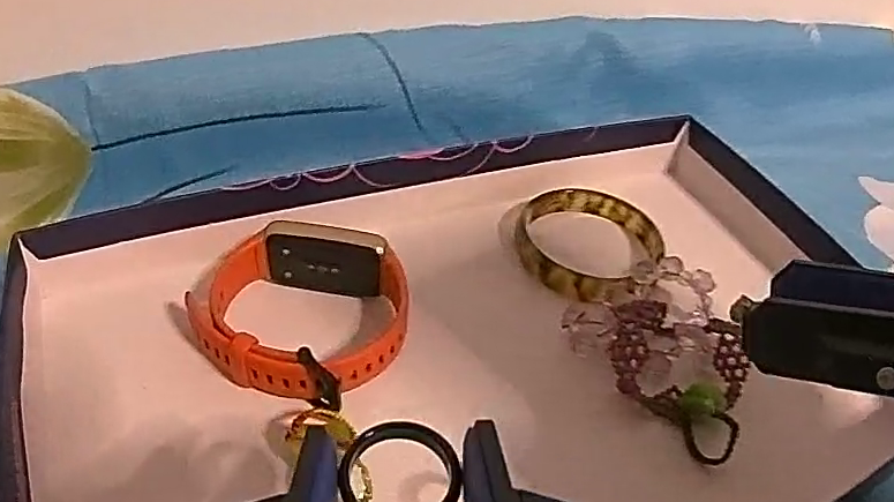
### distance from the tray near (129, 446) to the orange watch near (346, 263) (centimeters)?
9.5

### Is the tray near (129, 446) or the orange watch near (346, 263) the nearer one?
tray

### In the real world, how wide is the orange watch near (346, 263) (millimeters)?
69

